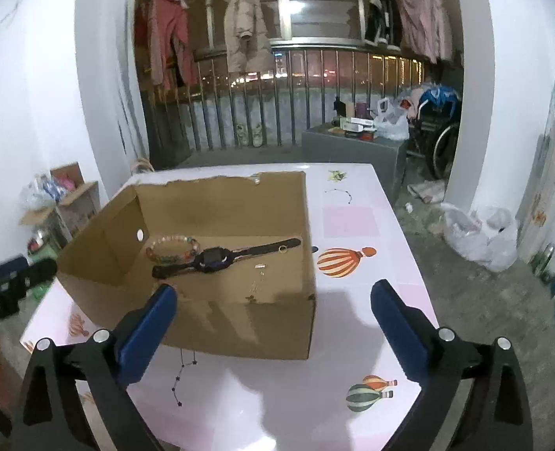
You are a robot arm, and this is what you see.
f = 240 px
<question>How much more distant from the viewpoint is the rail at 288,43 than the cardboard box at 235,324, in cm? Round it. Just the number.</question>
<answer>160</answer>
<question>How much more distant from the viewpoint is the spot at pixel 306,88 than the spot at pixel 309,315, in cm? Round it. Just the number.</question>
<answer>183</answer>
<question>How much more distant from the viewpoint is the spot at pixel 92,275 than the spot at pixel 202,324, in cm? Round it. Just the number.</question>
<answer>7</answer>
